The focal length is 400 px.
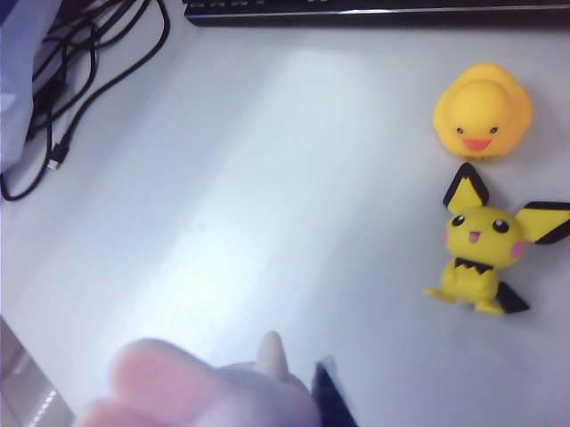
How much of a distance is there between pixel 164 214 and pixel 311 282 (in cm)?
13.1

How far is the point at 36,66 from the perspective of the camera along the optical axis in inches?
17.43

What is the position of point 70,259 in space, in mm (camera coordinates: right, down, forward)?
(-179, 38, 331)

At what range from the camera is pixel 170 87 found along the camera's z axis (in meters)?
0.347

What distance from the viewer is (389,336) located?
209 millimetres

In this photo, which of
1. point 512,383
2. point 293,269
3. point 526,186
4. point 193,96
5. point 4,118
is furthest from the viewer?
point 4,118

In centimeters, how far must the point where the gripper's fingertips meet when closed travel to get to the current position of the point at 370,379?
13.1

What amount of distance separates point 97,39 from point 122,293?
10.77 inches

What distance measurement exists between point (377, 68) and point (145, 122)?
199mm

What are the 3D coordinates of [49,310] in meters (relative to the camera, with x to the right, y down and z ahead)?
(-0.191, 0.078, 0.323)

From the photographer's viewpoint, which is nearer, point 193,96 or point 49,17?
point 193,96

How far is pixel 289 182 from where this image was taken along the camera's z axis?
265mm

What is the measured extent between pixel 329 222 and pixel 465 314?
8.8 centimetres

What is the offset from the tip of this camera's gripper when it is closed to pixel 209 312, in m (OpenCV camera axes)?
(-0.042, 0.027, 0.163)

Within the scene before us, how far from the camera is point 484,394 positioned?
0.605 feet

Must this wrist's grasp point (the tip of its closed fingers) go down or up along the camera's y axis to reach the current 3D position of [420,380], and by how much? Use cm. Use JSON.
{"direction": "down", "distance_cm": 4.4}

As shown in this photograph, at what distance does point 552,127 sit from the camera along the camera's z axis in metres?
0.207

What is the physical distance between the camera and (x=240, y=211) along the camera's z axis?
0.900 feet

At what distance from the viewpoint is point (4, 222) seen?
38.9cm

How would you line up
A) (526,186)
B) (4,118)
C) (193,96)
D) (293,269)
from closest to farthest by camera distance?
(526,186)
(293,269)
(193,96)
(4,118)

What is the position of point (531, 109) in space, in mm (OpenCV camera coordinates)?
(118, -50, 199)

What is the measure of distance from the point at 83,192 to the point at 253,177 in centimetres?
17.0

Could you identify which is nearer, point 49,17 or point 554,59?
point 554,59

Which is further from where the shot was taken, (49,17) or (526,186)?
(49,17)

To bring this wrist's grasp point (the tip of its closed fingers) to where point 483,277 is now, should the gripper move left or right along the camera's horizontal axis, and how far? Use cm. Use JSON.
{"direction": "right", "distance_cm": 9.5}

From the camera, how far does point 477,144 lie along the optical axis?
0.201 m

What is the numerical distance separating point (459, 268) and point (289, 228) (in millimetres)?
103
